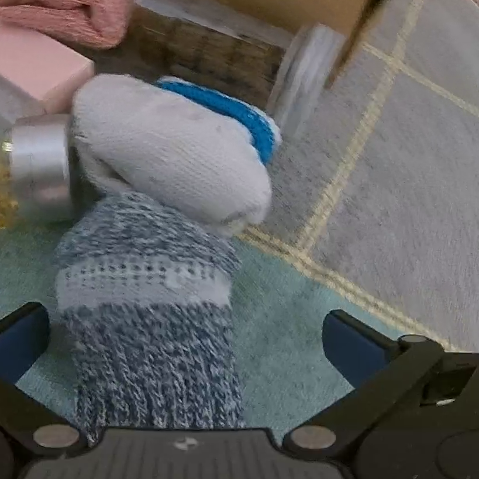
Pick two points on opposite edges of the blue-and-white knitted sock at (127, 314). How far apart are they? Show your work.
True size ~ 4.8 cm
Opposite edges: (64, 321), (229, 305)
Size in pixels = sqrt((229 - 64)**2 + (321 - 305)**2) = 166 px
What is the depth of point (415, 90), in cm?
21.6
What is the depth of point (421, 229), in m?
0.174
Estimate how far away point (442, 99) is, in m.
0.216
